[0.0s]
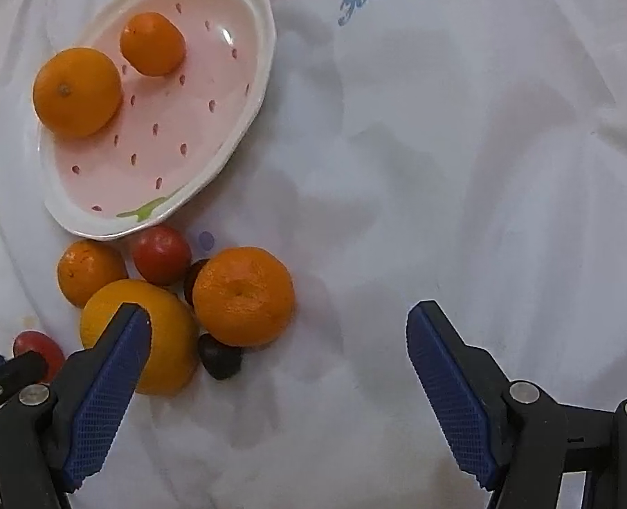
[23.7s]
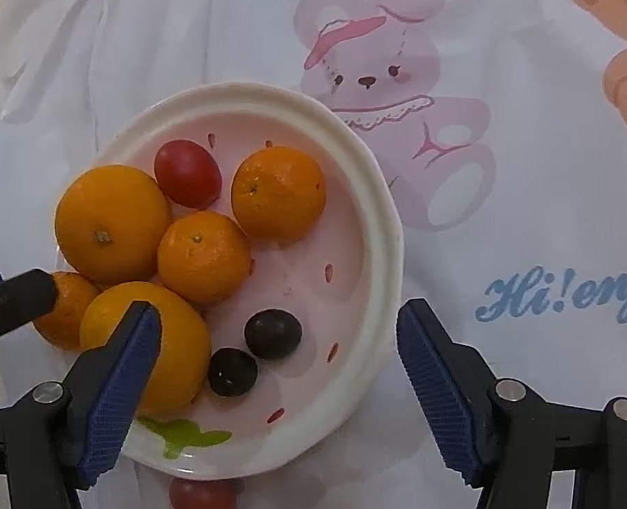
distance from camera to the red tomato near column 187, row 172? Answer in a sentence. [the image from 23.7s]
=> The red tomato near column 187, row 172 lies at roughly 20.5 cm from the camera.
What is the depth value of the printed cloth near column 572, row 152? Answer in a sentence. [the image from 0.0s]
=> The printed cloth near column 572, row 152 sits 15.4 cm from the camera.
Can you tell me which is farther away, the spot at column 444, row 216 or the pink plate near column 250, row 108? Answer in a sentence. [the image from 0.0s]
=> Of the spot at column 444, row 216 and the pink plate near column 250, row 108, the one sitting further away is the pink plate near column 250, row 108.
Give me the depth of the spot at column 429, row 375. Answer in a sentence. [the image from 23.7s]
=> Measured from the camera, the spot at column 429, row 375 is 9.5 cm away.
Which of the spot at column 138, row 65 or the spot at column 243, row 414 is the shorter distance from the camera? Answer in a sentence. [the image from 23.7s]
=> Of the spot at column 138, row 65 and the spot at column 243, row 414, the lower depth value goes to the spot at column 243, row 414.
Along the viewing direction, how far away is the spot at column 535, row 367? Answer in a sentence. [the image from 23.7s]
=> The camera sees the spot at column 535, row 367 at a depth of 14.7 cm.
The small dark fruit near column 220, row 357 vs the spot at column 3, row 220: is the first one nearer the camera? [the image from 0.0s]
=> yes
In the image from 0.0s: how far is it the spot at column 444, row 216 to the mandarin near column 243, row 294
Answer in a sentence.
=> The distance from the spot at column 444, row 216 to the mandarin near column 243, row 294 is 8.8 cm.
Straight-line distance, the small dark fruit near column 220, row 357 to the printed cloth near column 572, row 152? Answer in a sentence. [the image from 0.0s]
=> As the crow flies, the small dark fruit near column 220, row 357 to the printed cloth near column 572, row 152 is 18.2 cm.
